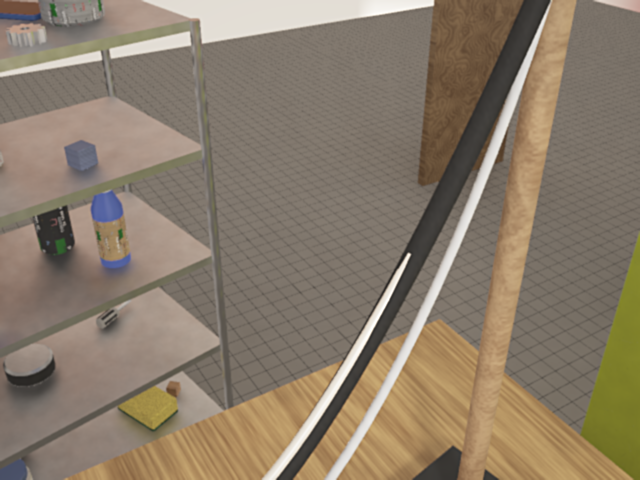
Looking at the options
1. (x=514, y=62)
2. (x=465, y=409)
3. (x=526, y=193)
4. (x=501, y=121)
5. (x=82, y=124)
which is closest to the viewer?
(x=514, y=62)

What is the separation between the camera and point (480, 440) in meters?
0.477

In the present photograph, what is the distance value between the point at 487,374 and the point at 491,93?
20.0cm

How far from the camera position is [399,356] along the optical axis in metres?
0.365

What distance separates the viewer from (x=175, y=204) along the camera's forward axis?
8.779 ft

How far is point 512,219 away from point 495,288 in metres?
0.049

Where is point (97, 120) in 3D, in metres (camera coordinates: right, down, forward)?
(-0.392, -0.210, 1.225)

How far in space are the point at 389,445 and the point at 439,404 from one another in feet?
0.230

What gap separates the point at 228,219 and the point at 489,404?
2.178 metres

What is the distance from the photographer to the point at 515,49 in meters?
0.316

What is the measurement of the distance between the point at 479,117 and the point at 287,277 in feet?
6.447

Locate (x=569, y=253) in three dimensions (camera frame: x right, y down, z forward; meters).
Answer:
(0.860, 0.047, 2.397)

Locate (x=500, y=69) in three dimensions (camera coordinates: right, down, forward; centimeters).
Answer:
(8.3, -7.8, 31.9)

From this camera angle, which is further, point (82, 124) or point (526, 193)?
point (82, 124)

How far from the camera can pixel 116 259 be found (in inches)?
47.01

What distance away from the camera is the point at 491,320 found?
1.393 feet

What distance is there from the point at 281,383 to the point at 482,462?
1.403 m

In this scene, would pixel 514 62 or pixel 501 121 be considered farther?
pixel 501 121

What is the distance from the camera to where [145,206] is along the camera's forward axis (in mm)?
1383

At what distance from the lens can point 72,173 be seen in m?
1.052

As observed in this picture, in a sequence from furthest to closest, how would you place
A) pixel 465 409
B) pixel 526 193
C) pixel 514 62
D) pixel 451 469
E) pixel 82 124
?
pixel 82 124 → pixel 465 409 → pixel 451 469 → pixel 526 193 → pixel 514 62

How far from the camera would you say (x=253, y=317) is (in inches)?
82.47
